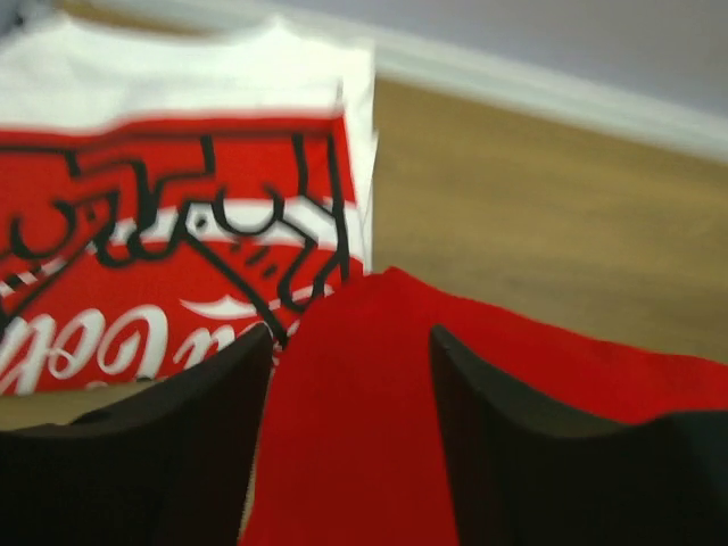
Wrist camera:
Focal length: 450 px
Q: Depth reading at the red cloth seen at (353, 432)?
A) 6.0 cm
B) 11.9 cm
C) 23.6 cm
A: C) 23.6 cm
Q: Depth to point (526, 262), please.
A) 14.6 cm
B) 21.6 cm
C) 31.9 cm
A: C) 31.9 cm
Q: What's the distance to point (224, 302) from the camera position?
A) 13.7 cm
B) 25.4 cm
C) 7.4 cm
D) 4.0 cm
A: B) 25.4 cm
Q: Is point (110, 286) in front of point (557, 513), as seen from the camera?
A) Yes
B) No
A: B) No
